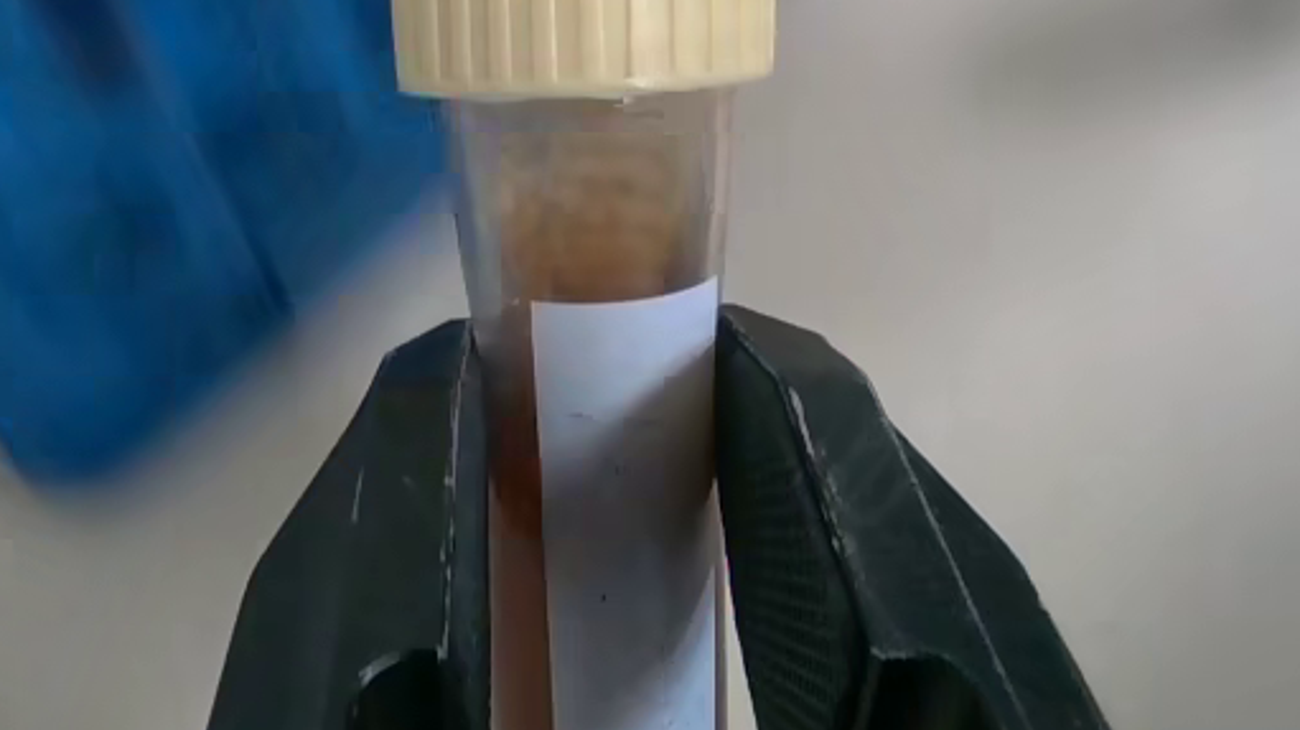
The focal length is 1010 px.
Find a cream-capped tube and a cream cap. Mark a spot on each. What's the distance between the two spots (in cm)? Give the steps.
Cream-capped tube: at (583, 57), depth ≈ 7.5 cm
Cream cap: at (611, 13), depth ≈ 7.5 cm
Gap in the image plane ≈ 0.4 cm
Depth gap = 7.5 - 7.5 = 0.0 cm
Distance = sqrt(gap in the image plane^2 + depth gap^2) = sqrt(0.4^2 + 0.0^2) = 0.4 cm
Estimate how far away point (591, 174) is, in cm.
7.9
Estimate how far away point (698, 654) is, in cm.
9.2
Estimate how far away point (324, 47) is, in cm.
18.2
